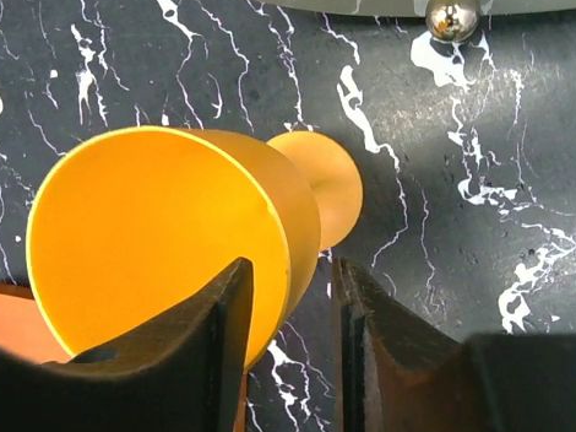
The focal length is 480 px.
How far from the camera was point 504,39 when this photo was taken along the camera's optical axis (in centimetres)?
24.6

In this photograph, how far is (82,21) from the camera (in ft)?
1.057

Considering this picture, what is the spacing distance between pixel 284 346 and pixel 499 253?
146 mm

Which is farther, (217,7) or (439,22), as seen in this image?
(217,7)

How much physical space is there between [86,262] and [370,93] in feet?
0.585

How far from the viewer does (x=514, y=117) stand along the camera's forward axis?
0.822 ft

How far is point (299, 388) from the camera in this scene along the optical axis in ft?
1.041

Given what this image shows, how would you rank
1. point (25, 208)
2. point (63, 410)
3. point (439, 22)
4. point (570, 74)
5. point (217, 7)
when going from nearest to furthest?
point (63, 410), point (439, 22), point (570, 74), point (217, 7), point (25, 208)

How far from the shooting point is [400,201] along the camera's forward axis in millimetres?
277

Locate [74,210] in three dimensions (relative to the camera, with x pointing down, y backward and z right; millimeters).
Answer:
(-2, -155, -67)

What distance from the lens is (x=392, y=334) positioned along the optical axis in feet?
0.273

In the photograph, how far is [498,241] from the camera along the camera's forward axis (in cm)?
26.4

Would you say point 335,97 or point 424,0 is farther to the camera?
point 335,97

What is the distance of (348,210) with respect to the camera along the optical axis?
0.284 m

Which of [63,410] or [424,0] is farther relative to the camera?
[424,0]

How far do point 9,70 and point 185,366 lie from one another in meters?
0.356

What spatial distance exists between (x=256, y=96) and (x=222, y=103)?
0.91 inches

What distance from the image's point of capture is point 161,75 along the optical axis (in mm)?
311

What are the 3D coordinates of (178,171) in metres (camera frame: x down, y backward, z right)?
(-0.017, -0.181, -0.040)

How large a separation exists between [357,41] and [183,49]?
0.360 ft

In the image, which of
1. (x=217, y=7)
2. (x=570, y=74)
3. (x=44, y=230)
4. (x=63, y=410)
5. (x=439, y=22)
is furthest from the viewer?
(x=217, y=7)

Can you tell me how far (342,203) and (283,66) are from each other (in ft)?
0.288

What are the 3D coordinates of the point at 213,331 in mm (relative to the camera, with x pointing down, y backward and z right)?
(21, -87, -13)
